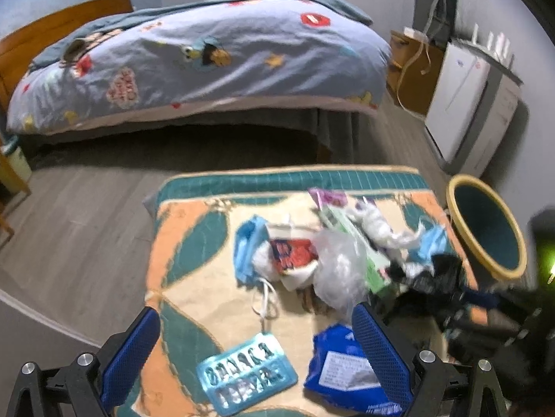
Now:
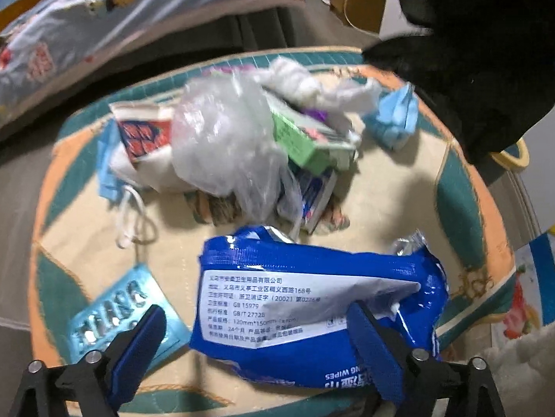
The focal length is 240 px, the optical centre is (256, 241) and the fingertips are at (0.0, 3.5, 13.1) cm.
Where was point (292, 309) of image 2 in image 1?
[365, 375]
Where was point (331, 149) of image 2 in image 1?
[391, 286]
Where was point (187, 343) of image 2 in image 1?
[295, 382]
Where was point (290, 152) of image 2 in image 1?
[370, 285]
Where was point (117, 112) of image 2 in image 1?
[270, 230]
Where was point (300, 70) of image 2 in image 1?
[380, 218]
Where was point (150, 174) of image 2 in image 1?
[291, 282]
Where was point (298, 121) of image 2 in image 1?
[376, 264]
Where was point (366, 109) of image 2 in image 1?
[413, 246]
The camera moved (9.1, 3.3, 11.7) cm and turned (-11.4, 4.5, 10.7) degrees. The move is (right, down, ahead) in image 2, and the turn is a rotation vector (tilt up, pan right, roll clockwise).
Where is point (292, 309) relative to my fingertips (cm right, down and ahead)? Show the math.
Same point in image 1: (365, 375)
Lens distortion: too large to triangulate
Depth by eye ≈ 10.2 cm
Right of the camera = (x - centre x) · depth / focal length = (292 - 256) · 10.2 / 240 = 1.5 cm
Down from the camera = (y - centre y) · depth / focal length = (309 - 241) · 10.2 / 240 = 2.9 cm
From the fingertips = (right, down, depth) - fingertips = (1.5, 2.9, 10.2) - (0.0, 3.5, 13.1) = (1.5, -0.6, -2.9) cm
Would closing now pinch that exact spot? maybe
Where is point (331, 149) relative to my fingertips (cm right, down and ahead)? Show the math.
Same point in image 1: (391, 286)
Lens distortion: too large to triangulate
Depth by eye ≈ 14.7 cm
Right of the camera ≈ 5.0 cm
Down from the camera ≈ -6.1 cm
From the fingertips = (right, down, depth) - fingertips = (5.0, -6.1, 14.7) - (0.0, 3.5, 13.1) = (5.0, -9.6, 1.6) cm
Would closing now pinch that exact spot? no
